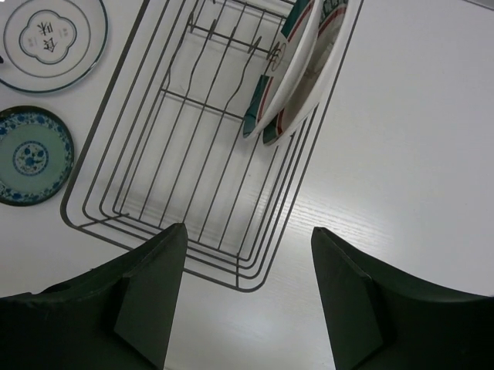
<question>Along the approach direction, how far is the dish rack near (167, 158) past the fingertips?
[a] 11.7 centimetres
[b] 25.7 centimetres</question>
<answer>b</answer>
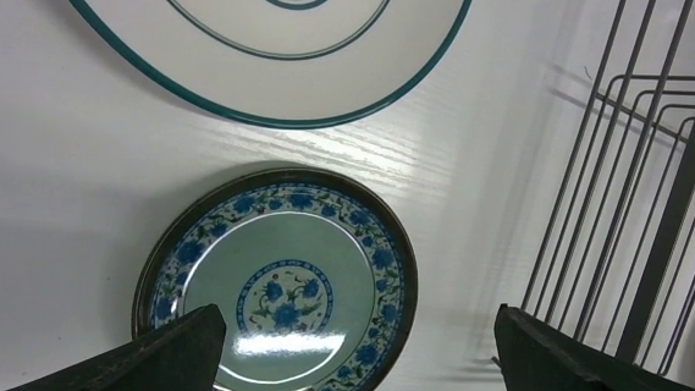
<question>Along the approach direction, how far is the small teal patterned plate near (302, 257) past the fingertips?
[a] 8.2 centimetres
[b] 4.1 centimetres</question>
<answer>a</answer>
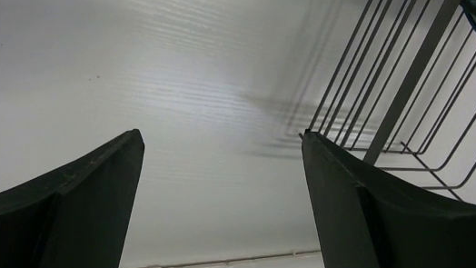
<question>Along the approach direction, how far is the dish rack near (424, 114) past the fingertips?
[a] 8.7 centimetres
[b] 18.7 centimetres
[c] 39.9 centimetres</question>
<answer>b</answer>
